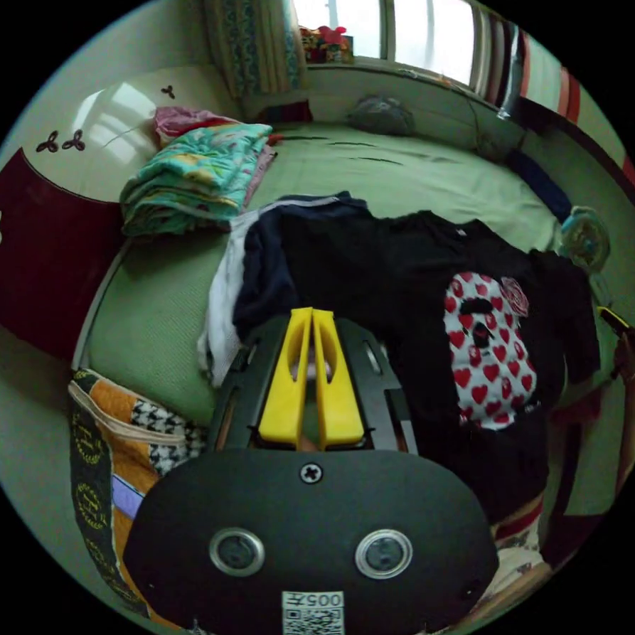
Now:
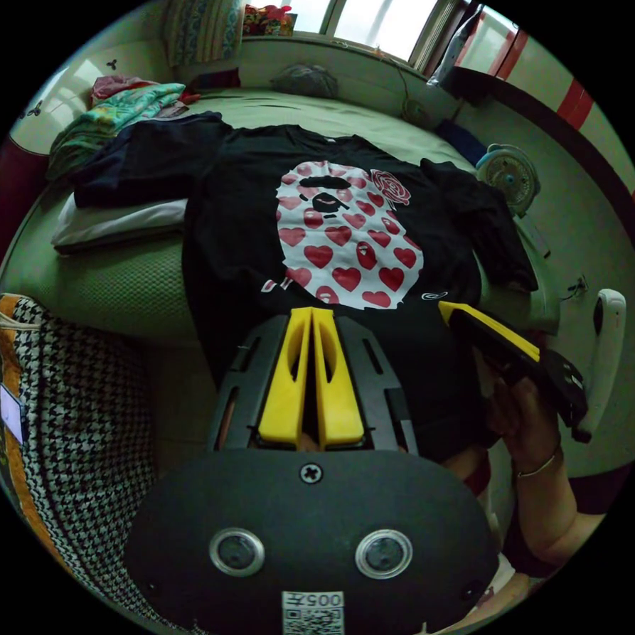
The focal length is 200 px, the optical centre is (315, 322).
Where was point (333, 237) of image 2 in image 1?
[489, 375]
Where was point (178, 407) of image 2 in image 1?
hidden
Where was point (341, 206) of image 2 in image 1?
[490, 337]
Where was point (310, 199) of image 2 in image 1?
[470, 332]
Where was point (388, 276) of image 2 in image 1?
[515, 402]
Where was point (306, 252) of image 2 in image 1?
[473, 393]
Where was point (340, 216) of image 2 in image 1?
[491, 351]
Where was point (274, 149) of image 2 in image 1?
[427, 257]
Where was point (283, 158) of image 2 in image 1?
[440, 275]
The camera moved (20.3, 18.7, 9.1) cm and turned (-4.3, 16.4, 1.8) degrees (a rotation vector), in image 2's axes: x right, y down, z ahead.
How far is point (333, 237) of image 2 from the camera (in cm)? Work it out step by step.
Match in image 1: (489, 375)
Lens distortion: too large to triangulate
Depth ≈ 27.2 cm
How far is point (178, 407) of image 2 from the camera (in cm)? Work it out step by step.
Match in image 1: hidden, so can't triangulate
Depth ≈ 51.1 cm
